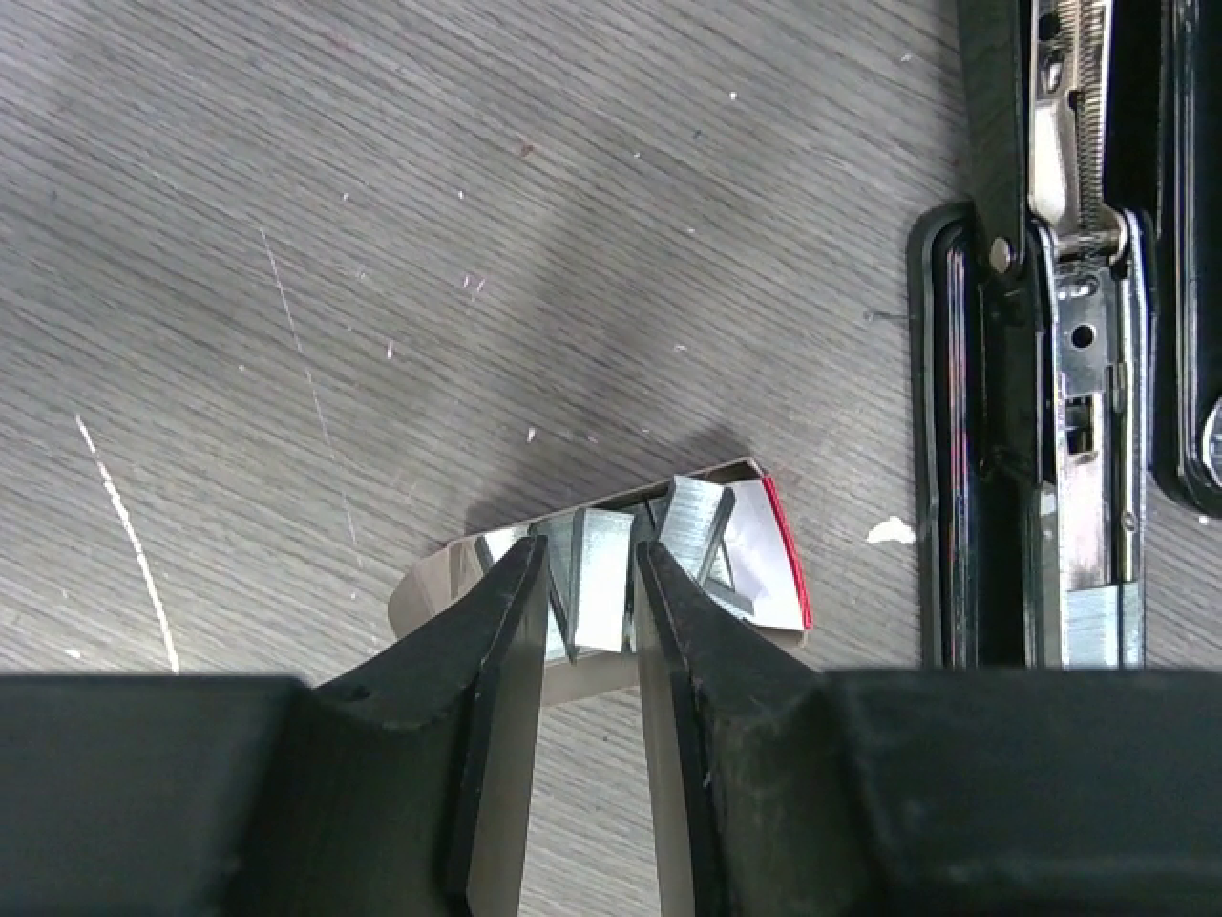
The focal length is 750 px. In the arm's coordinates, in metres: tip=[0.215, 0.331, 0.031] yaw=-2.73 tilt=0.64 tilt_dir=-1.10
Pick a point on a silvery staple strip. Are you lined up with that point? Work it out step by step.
Silvery staple strip: pixel (600, 530)
Spot straight below the gripper: (593, 537)
Error right in the image ≈ 0.001 m
Error up in the image ≈ 0.002 m
Image right, in the arm's axes = (cos(yaw), sin(yaw)) = (cos(-2.73), sin(-2.73)) = (-0.916, -0.400)
Image up, in the arm's axes = (-sin(yaw), cos(yaw)) = (0.400, -0.916)
Move = error right × image right + error up × image up = 0.001 × (-0.916, -0.400) + 0.002 × (0.400, -0.916) = (0.000, -0.002) m
Target = tip + move = (0.215, 0.331) + (0.000, -0.002) = (0.215, 0.329) m
Distance to move = √(0.000² + (-0.002)²) = 0.002 m
Lined up (within 0.02 m)? 0.002 < 0.02, so yes
